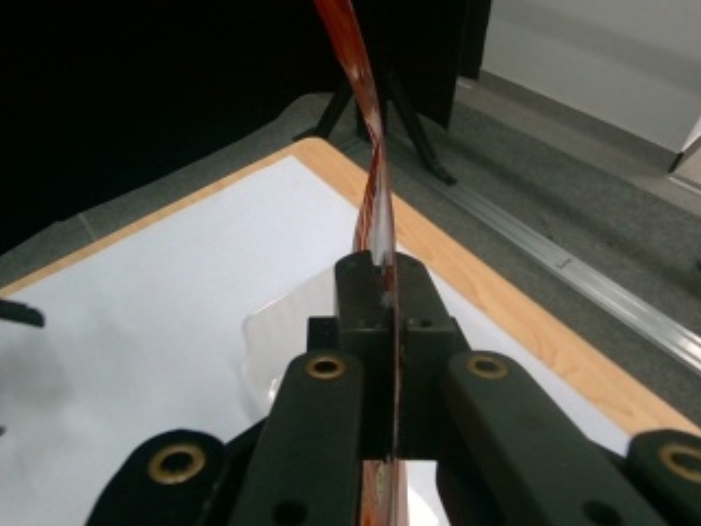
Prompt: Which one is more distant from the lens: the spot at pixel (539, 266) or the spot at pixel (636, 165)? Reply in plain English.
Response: The farther one is the spot at pixel (636, 165).

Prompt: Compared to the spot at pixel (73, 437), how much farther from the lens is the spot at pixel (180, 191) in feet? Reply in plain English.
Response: by 3.5 ft

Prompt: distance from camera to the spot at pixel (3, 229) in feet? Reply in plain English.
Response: It's 4.0 ft away.

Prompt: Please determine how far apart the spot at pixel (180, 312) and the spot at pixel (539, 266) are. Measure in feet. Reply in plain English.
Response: Roughly 3.6 ft in a straight line.

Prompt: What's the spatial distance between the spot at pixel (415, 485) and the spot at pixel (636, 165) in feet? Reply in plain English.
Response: Best guess: 5.2 ft.

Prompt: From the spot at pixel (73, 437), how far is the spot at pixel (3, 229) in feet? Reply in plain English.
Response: It's about 3.5 ft.

